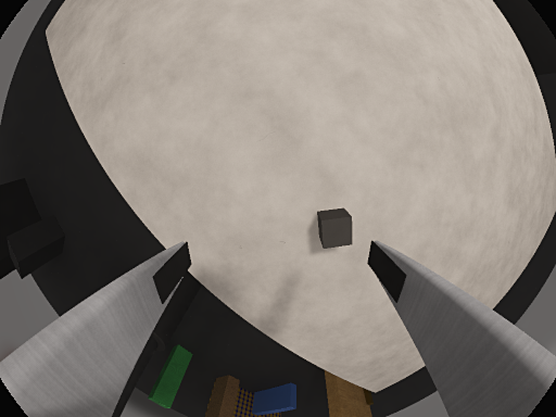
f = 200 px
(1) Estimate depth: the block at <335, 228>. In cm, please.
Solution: 19.8
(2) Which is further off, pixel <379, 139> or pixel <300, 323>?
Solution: pixel <300, 323>
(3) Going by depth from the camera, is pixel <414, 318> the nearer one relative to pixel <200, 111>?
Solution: Yes.
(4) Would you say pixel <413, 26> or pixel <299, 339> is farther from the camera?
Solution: pixel <299, 339>
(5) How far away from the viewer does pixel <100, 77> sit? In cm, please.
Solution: 18.3
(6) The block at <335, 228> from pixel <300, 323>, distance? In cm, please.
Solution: 17.6
